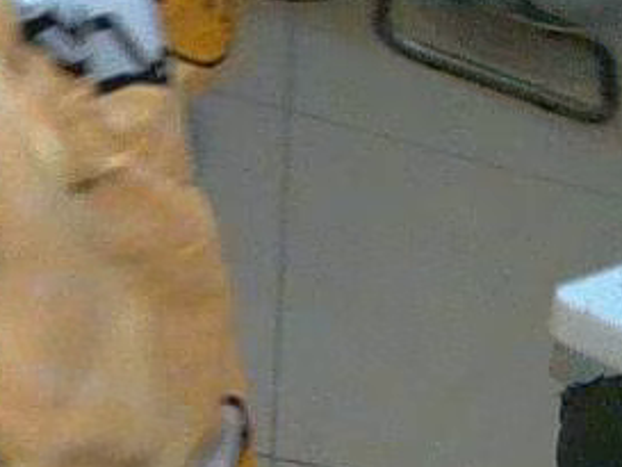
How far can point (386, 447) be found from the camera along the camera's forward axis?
942mm

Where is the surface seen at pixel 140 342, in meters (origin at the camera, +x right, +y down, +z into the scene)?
(-0.066, 0.042, 0.354)

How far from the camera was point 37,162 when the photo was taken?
282 mm

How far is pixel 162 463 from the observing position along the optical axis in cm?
35.8

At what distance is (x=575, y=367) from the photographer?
249 mm

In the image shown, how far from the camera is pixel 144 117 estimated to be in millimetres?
408

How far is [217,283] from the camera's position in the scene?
1.574ft

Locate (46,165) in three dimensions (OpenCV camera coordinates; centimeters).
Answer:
(-8.2, -2.1, 28.7)

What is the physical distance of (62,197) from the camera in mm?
299

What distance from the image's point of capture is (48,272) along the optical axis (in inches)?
11.25

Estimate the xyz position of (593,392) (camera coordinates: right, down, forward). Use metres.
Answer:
(0.029, 0.017, 0.101)

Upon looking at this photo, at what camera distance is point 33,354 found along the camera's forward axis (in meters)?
0.284
